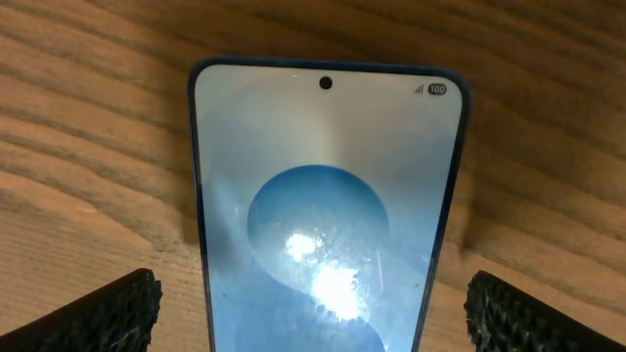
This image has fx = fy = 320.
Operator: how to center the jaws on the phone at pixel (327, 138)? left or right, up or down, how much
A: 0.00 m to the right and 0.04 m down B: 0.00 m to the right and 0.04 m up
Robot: B: 0.00 m to the right and 0.04 m up
